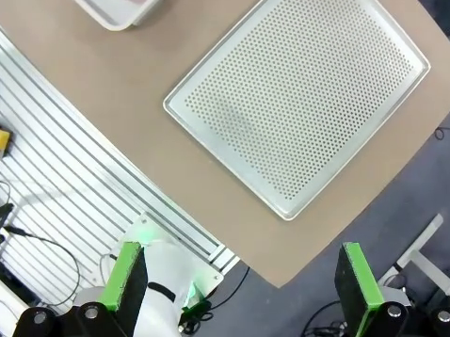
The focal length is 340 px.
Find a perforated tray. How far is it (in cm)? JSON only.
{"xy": [300, 83], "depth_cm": 57.2}
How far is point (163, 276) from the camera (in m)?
0.62
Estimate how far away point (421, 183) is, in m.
1.54
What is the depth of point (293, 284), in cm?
159.8
